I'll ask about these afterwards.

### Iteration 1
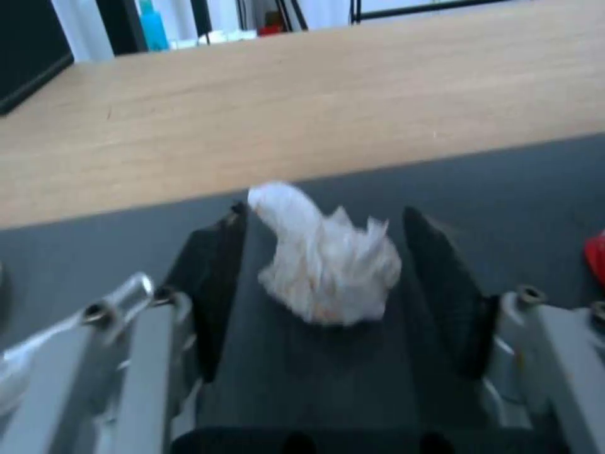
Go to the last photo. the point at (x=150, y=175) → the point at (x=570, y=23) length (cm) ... 41
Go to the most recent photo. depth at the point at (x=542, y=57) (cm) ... 26

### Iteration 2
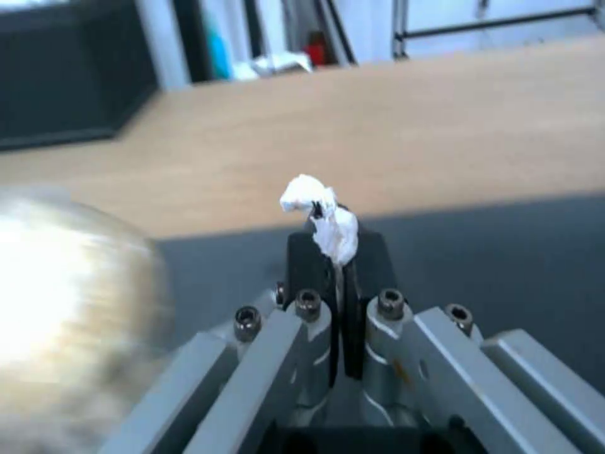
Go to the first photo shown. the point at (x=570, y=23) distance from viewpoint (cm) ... 31
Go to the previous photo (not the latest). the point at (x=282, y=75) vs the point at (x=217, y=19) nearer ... point at (x=282, y=75)
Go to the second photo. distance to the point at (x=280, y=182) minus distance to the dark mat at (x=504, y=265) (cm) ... 7
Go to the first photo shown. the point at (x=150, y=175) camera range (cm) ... 18
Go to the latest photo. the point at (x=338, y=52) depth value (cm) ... 225
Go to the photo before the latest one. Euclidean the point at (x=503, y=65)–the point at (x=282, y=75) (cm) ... 19
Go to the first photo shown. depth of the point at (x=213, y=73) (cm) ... 28
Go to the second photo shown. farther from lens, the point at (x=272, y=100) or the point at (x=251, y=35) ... point at (x=251, y=35)
